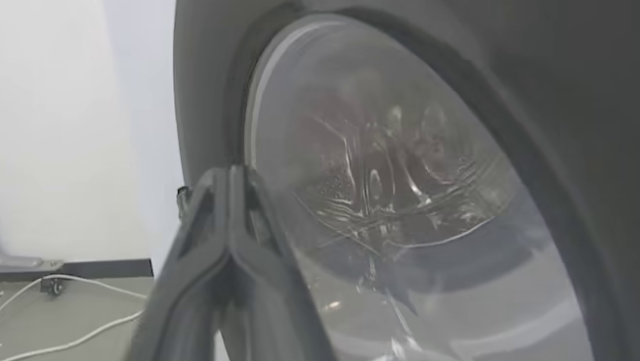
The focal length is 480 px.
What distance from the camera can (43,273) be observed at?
1.177 metres

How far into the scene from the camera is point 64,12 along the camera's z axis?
970 mm

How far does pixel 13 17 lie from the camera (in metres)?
0.971

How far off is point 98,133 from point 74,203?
20.9cm

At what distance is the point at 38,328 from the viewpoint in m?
1.040

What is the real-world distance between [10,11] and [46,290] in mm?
697

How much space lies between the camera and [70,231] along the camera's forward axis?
46.37 inches

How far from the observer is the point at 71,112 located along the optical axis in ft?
3.467

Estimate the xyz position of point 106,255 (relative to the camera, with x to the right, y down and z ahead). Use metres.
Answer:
(-0.559, 0.200, 1.205)

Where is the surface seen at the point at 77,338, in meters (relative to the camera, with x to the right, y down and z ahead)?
(-0.533, 0.349, 1.009)

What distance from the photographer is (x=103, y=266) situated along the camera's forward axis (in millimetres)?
1215

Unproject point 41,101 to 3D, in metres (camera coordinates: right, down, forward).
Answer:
(-0.661, -0.186, 1.047)

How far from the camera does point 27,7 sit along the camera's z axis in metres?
0.963

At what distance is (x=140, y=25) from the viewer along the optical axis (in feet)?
1.397
